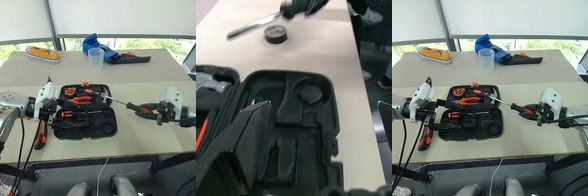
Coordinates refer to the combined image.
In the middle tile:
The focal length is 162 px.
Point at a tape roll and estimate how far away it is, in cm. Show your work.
Position in the image: (276, 34)
Edge pixels: (264, 35), (286, 33)
Span in pixels = √((286 − 264)² + (35 − 33)²) = 22 px
True span ≈ 4.8 cm
Depth = focal length × true span ÷ span in pixels = 162 × 4.8 ÷ 22 = 35.3 cm
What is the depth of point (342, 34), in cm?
39.9
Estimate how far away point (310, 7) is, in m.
0.29
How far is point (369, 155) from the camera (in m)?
0.21
